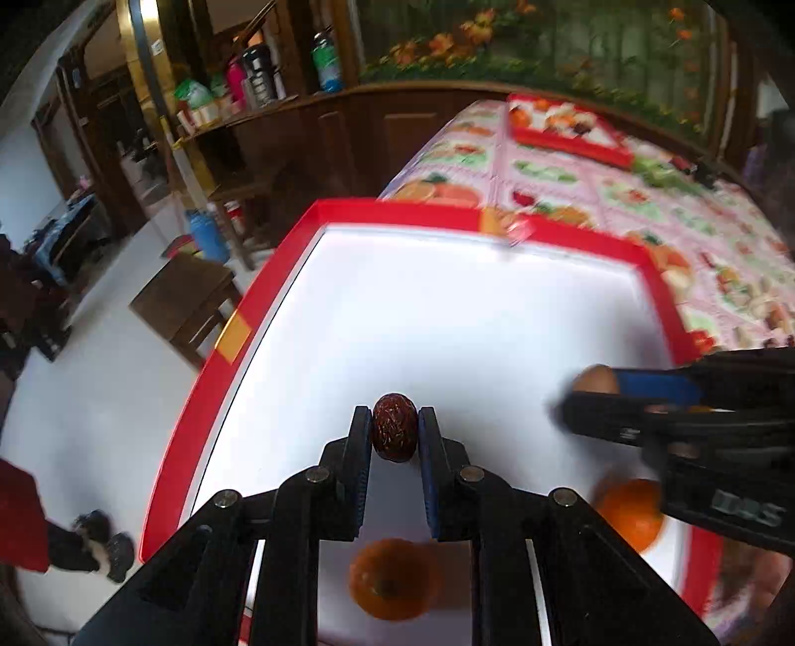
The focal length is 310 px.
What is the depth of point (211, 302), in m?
0.67
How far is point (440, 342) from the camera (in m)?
0.16
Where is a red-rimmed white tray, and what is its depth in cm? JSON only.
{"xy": [373, 299], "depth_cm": 18.0}
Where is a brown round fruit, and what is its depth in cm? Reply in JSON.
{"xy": [393, 438], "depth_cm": 11.0}
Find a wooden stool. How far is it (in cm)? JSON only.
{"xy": [178, 303], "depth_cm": 65.6}
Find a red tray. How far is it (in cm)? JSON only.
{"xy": [614, 153], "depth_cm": 29.9}
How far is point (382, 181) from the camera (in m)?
1.36
